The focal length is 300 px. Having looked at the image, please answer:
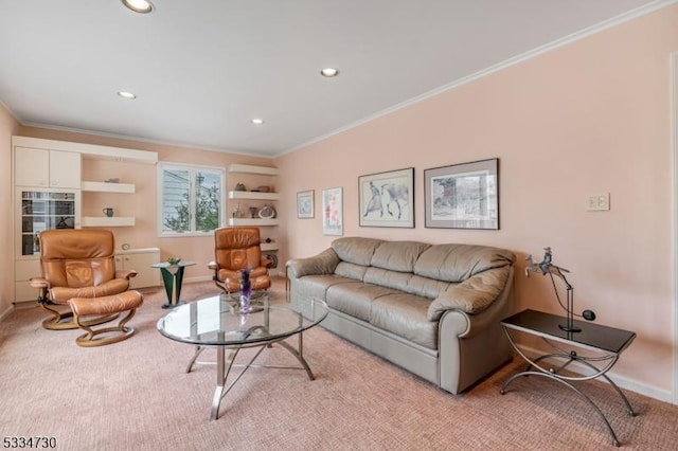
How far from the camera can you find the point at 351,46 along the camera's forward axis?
2.40m

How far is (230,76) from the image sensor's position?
9.60ft

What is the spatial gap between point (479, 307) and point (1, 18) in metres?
3.76

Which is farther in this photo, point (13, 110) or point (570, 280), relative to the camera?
point (13, 110)

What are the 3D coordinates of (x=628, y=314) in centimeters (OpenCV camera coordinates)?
(201, 62, 210)

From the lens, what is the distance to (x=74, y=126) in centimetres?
442

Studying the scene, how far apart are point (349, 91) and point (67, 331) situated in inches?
156

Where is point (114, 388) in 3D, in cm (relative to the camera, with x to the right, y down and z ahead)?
(-160, 116, 217)

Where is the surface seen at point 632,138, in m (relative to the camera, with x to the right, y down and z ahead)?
(2.00, -0.59, 2.06)

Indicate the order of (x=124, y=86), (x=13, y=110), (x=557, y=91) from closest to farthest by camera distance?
(x=557, y=91) < (x=124, y=86) < (x=13, y=110)

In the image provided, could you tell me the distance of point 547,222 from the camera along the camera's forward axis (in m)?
2.47

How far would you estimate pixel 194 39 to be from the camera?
2.31 metres

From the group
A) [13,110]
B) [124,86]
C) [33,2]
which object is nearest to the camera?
[33,2]

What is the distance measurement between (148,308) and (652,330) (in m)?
5.04

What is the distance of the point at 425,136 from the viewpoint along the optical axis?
3.40m

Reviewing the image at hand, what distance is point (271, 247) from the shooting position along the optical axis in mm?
6184

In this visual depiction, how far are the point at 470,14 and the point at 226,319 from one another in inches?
112

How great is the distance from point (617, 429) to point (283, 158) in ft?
19.0

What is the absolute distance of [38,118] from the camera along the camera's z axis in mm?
4055

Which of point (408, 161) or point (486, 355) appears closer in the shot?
point (486, 355)

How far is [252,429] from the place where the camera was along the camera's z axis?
1.75 meters

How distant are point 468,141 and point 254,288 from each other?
9.67ft
